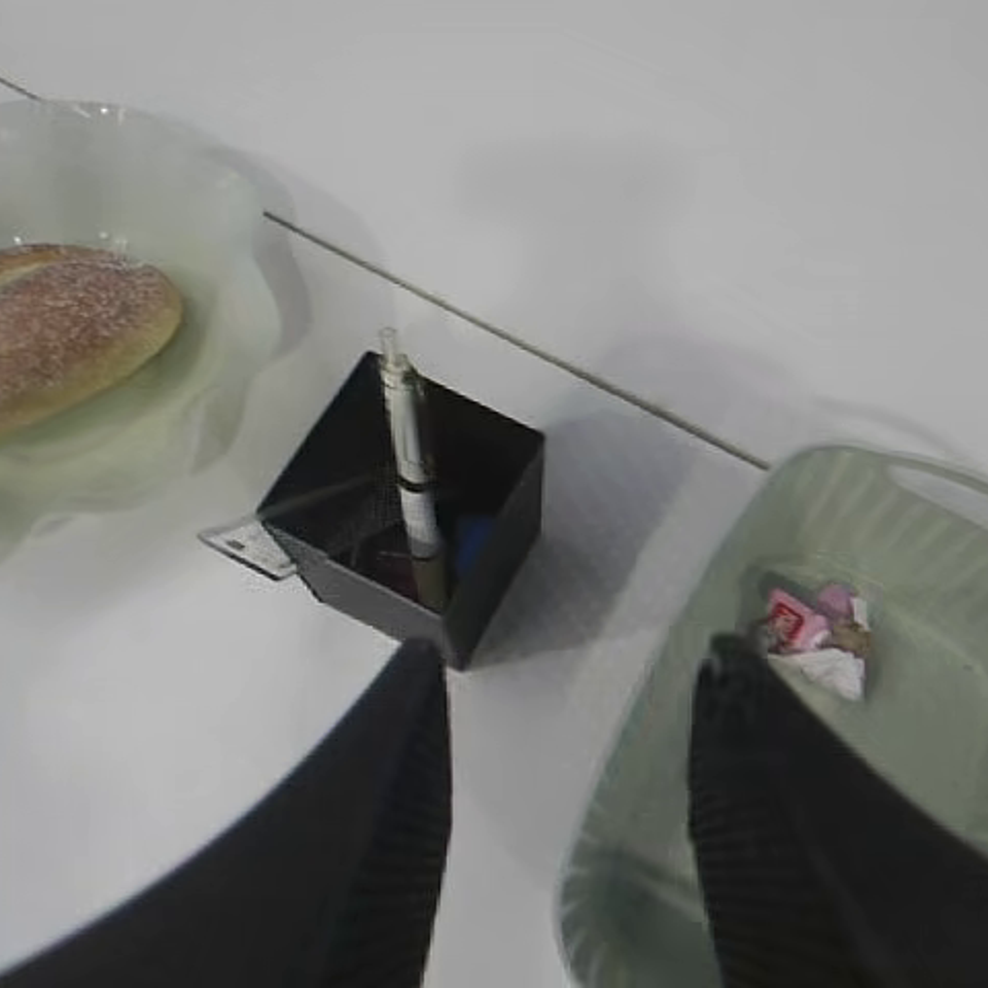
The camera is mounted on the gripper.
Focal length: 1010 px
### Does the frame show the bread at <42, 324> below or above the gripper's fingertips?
The bread at <42, 324> appears above the gripper's fingertips in the frame.

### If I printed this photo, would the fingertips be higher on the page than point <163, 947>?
Yes.

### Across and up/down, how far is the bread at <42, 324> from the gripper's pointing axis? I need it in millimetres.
The alignment correction needed for the bread at <42, 324> in the end effector's frame is 201 millimetres left and 46 millimetres down.

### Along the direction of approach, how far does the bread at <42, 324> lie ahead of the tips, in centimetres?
Counting only the direction the gripper points, the bread at <42, 324> is ahead of the jaw tips by 29.4 centimetres.

